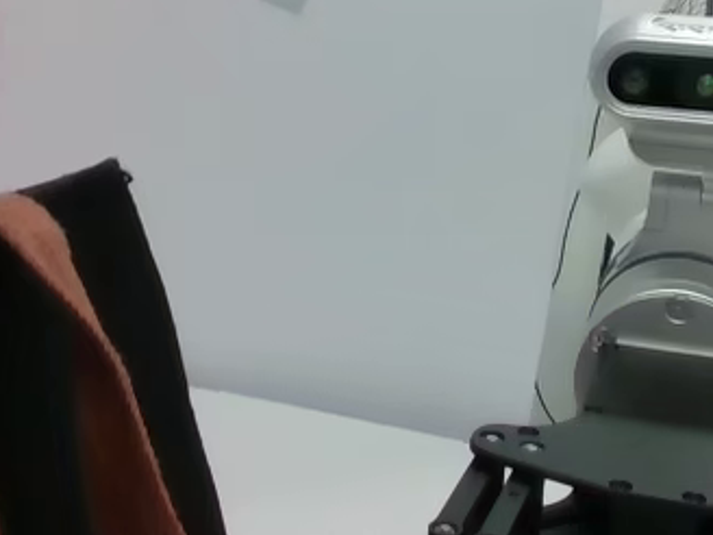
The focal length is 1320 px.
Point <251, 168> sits 35.0 inches from the camera.
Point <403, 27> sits 33.8 inches from the camera.
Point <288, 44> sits 34.3 inches from the camera.
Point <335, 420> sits 33.9 inches from the camera.
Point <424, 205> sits 34.5 inches from the camera.
